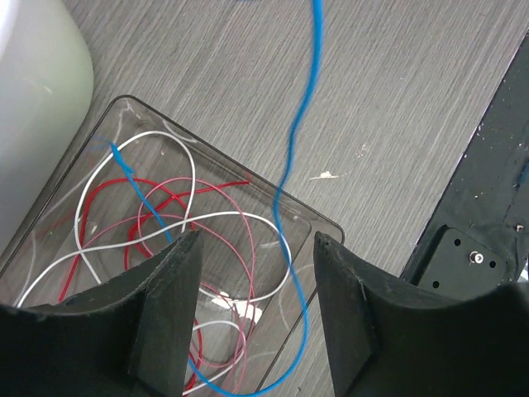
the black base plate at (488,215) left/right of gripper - Right.
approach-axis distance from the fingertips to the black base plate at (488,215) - 0.088 m.
